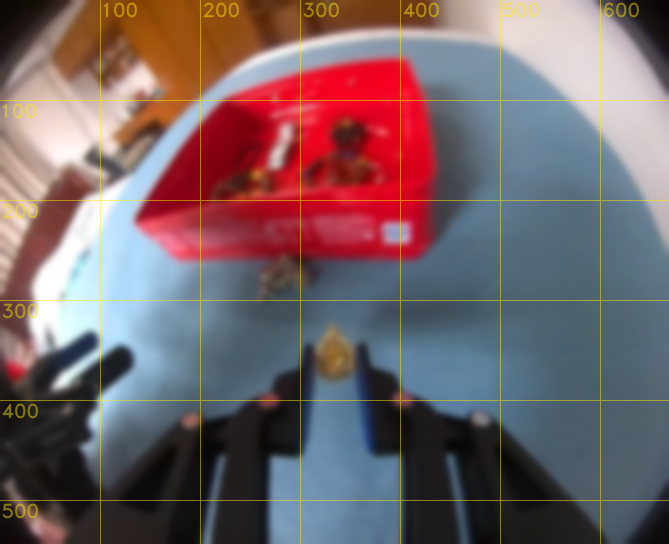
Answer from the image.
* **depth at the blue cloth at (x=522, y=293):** 13.6 cm
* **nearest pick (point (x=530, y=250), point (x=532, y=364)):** Point (x=532, y=364)
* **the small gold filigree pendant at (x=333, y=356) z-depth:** 11.9 cm
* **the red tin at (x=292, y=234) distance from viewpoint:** 16.8 cm
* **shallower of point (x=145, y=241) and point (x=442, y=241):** Point (x=442, y=241)
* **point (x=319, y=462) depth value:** 12.5 cm
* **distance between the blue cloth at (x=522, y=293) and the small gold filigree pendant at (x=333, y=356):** 12.9 cm
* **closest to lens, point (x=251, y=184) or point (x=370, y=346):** Point (x=370, y=346)
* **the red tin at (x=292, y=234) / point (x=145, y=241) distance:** 24.6 cm
